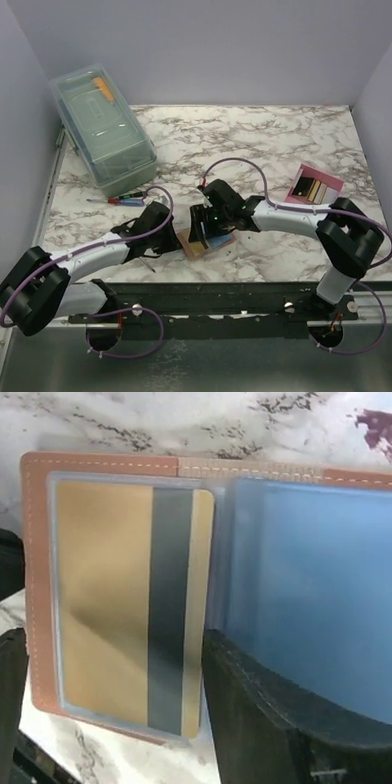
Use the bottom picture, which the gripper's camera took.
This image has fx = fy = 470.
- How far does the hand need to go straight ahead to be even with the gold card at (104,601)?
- 1.7 cm.
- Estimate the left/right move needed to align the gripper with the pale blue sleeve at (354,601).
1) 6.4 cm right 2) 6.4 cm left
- 1
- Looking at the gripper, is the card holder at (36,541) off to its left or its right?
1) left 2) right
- 1
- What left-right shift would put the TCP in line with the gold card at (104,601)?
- 0.3 cm left.
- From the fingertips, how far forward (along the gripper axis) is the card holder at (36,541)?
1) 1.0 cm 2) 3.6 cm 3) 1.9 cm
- 2
